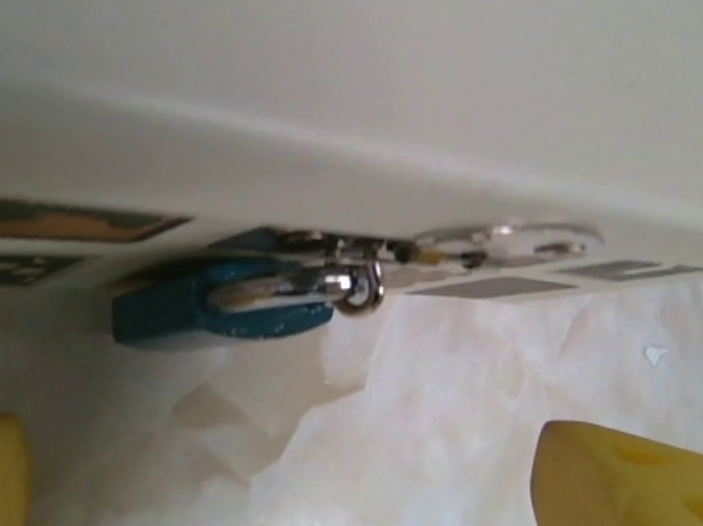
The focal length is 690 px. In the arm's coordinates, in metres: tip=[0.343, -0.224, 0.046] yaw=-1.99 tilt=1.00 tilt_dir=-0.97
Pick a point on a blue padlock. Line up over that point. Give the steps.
Blue padlock: at (214, 304)
Spot straight below the gripper: (166, 452)
Offset right in the image ≈ -0.018 m (measured in the arm's xy plane; from this camera angle, the point appears right of the landing spot)
Offset up in the image ≈ 0.017 m
Image right, in the arm's axes = (cos(yaw), sin(yaw)) = (cos(-1.99), sin(-1.99)) = (-0.407, -0.913)
Image up, in the arm's axes = (-sin(yaw), cos(yaw)) = (0.913, -0.407)
Move = offset right × image right + offset up × image up = -0.018 × (-0.407, -0.913) + 0.017 × (0.913, -0.407) = (0.023, 0.010) m
Target = tip + move = (0.343, -0.224) + (0.023, 0.010) = (0.366, -0.214) m
Length of the move = √(0.023² + 0.010²) = 0.025 m
Lined up before the move (within 0.02 m)? 0.025 ≥ 0.02, so no
